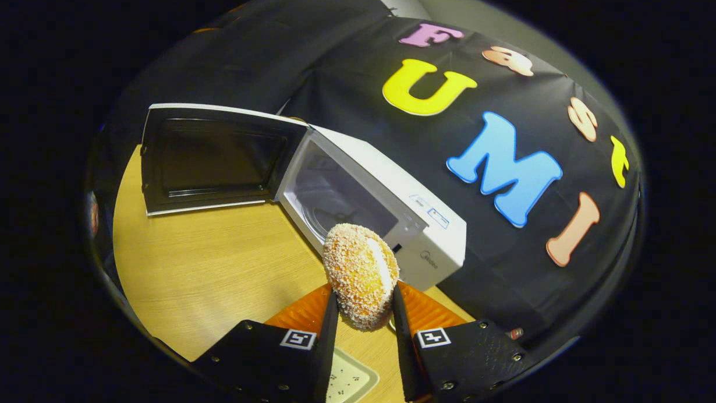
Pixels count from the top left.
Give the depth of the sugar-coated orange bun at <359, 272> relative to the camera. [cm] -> 12.1 centimeters
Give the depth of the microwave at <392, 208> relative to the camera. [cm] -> 29.2 centimeters
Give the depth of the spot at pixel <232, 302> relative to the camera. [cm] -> 20.7 centimeters
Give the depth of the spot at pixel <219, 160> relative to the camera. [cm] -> 27.8 centimeters
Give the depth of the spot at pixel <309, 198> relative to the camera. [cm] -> 49.0 centimeters
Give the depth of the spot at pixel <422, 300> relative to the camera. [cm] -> 9.9 centimeters
